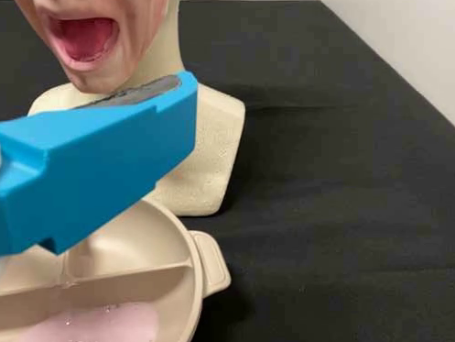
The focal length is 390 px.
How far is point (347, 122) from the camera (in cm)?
48.3
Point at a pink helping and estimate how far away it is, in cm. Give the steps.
Pixel: (108, 337)
Endpoints: (19, 336), (156, 336)
Apparent size = 156 − 19 = 137 px
True size ≈ 8.7 cm
Distance from the camera = focal length × true size / apparent size = 390 × 8.7 / 137 = 24.8 cm
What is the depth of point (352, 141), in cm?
44.8
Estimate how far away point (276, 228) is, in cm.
34.3
